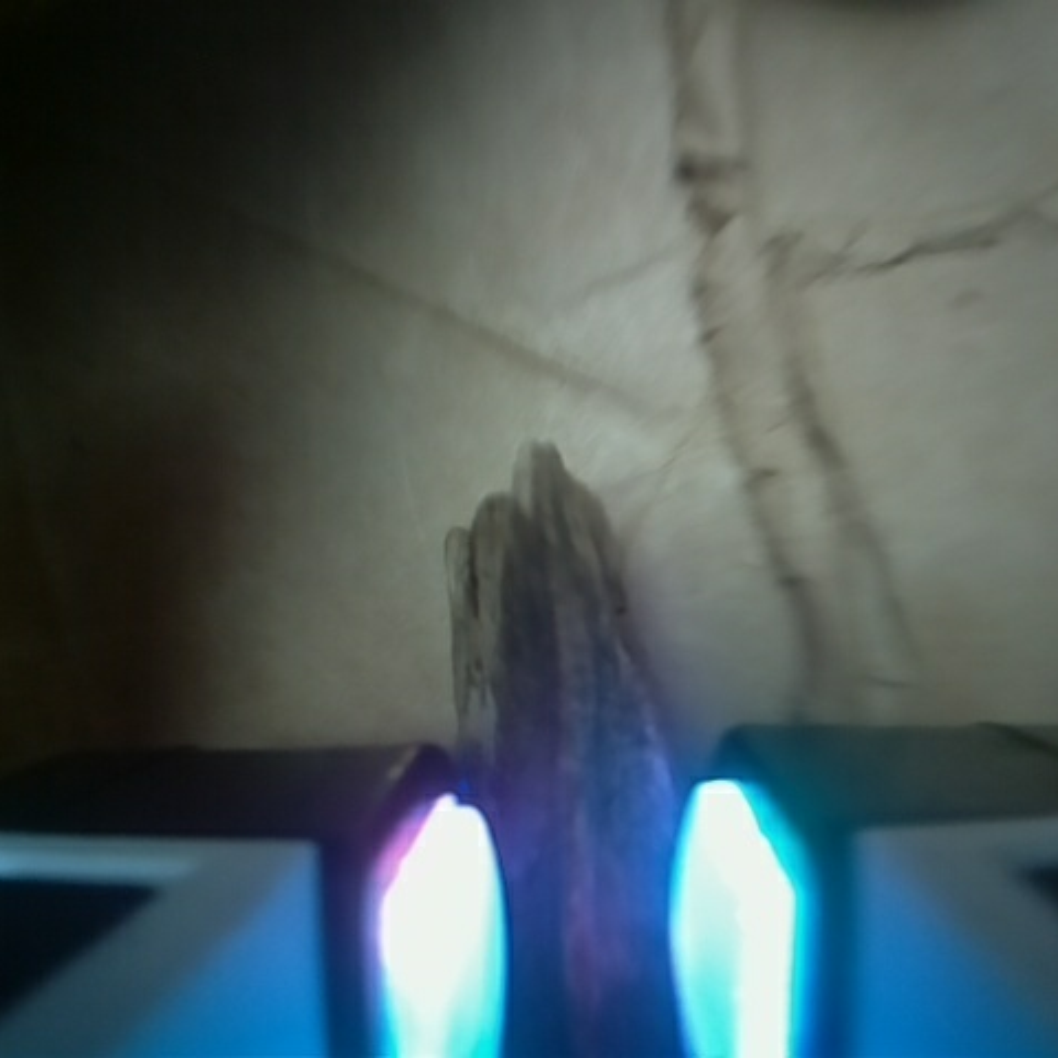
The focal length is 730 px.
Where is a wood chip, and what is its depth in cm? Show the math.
Location: (552, 660)
Edge pixels: (461, 776), (665, 739)
Size in pixels = √((665 − 461)² + (776 − 739)²) = 207 px
Physical size ≈ 2.2 cm
Distance = focal length × physical size ÷ size in pixels = 730 × 2.2 ÷ 207 = 7.8 cm
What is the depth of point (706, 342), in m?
0.075
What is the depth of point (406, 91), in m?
0.078
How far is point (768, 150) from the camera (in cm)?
7.6
